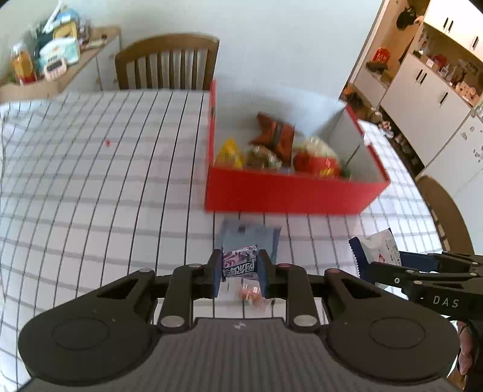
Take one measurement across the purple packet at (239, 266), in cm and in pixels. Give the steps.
Actual span ≈ 1.9 cm
Edge pixels: (239, 249), (240, 277)
Span in pixels = √((240 − 239)² + (277 − 249)²) = 28 px
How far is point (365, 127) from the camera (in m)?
0.58
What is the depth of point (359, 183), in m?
0.28
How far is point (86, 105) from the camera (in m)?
0.43
